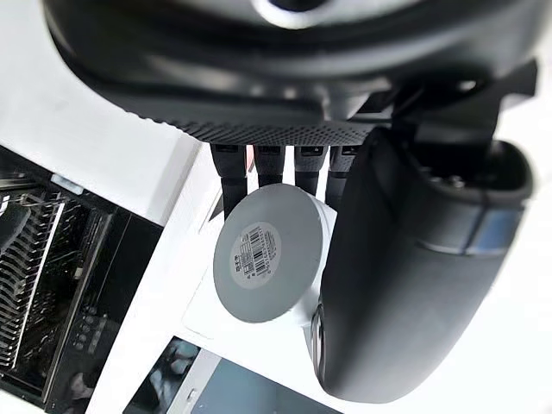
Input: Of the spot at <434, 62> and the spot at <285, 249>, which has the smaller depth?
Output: spot at <434, 62>
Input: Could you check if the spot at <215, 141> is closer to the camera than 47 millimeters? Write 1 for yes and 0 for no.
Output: 0
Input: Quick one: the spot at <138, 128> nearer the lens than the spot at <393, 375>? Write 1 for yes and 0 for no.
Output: 0
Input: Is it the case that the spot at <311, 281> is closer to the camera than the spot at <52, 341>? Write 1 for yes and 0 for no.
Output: 1
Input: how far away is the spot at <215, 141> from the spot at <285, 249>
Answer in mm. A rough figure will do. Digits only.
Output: 51
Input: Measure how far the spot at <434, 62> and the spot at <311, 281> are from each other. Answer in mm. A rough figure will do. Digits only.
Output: 73
